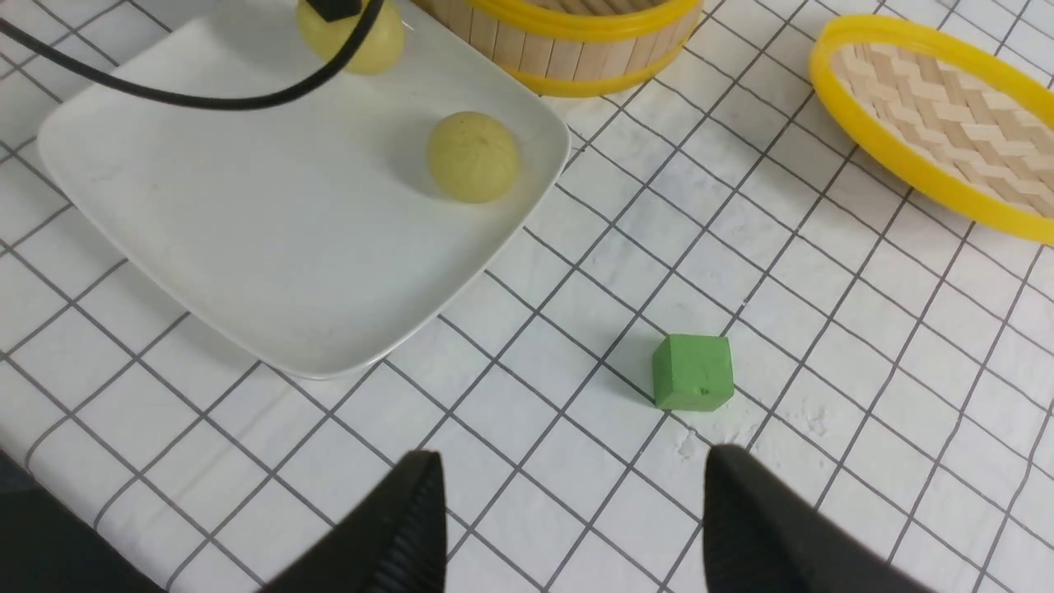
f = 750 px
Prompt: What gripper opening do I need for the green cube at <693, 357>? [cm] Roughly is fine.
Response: 4

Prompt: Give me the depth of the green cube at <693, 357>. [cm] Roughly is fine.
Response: 40

